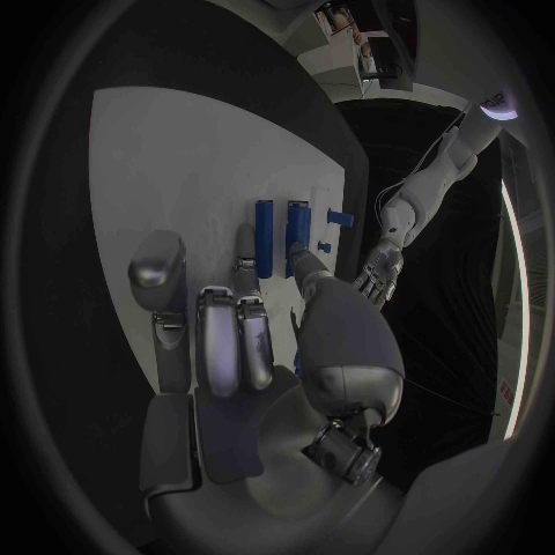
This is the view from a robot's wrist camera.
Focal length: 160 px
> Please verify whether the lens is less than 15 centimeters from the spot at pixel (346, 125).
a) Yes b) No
b) No
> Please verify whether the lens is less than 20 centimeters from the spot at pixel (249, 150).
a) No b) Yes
b) Yes
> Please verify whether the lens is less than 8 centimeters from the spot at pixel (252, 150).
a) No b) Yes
a) No
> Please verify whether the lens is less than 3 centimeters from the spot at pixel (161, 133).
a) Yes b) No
b) No
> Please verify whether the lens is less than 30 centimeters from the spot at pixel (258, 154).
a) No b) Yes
b) Yes
